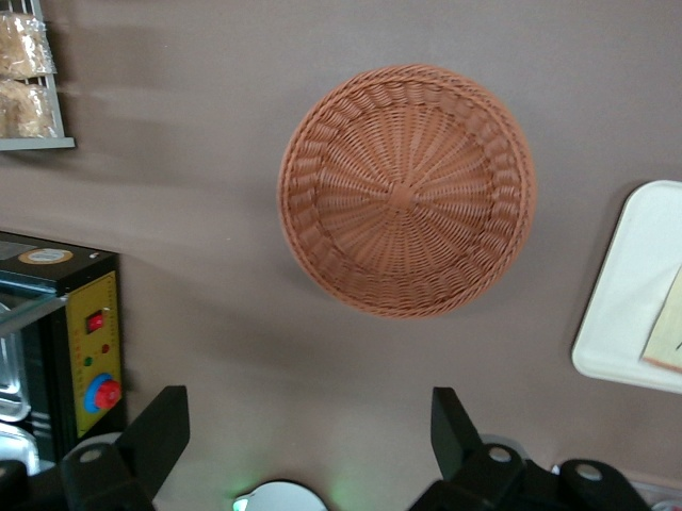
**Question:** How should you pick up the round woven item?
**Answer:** Grip its rim gently

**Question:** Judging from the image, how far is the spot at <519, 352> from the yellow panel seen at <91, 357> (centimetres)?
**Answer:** 60.0

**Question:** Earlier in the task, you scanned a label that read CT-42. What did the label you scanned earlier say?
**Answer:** The label said CT-42.

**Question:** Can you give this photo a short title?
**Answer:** Tabletop Seen from the Gripper

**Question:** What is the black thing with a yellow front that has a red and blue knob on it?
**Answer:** A machine with a control panel

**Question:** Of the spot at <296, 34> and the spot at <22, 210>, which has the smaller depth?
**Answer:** spot at <296, 34>

